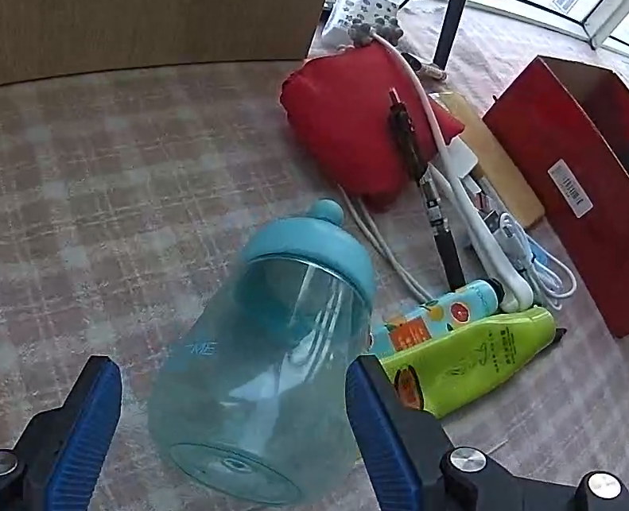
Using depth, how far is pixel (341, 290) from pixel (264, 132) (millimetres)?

157 millimetres

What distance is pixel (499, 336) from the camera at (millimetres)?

268 millimetres

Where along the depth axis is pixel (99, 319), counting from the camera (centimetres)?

20 centimetres

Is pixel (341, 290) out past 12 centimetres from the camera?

yes

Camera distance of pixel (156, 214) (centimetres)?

24 centimetres

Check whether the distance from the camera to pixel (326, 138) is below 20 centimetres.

no

